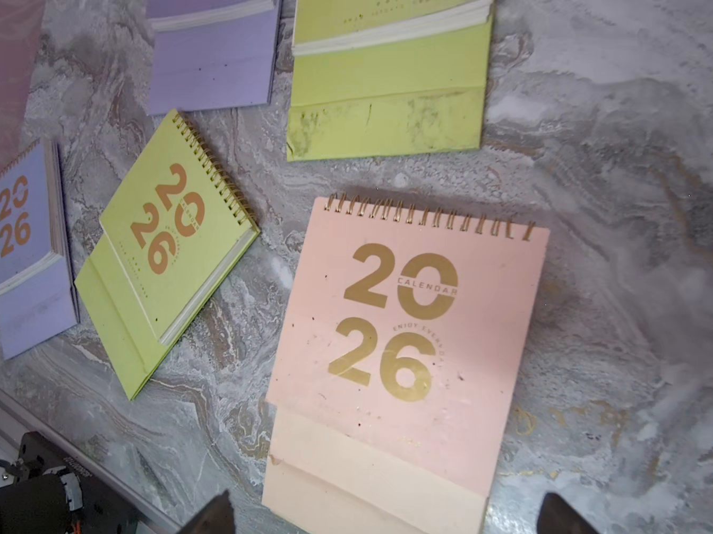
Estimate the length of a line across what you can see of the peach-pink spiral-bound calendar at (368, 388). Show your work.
Physical span ~ 14.5 cm
Edge pixels: (274, 367), (505, 420)
Span in the image = sqrt((505 - 274)**2 + (420 - 367)**2) = 237 px
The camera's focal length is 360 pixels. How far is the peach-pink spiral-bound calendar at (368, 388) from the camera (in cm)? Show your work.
Distance from the camera = focal length * physical span / span in the image = 360 * 14.5 / 237 = 22.0 cm
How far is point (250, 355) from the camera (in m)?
0.297
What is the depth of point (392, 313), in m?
0.211
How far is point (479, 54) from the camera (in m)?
0.228
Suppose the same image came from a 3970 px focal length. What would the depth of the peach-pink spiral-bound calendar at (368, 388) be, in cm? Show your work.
Distance from the camera = focal length * physical span / span in the image = 3970 * 14.5 / 237 = 242.9 cm
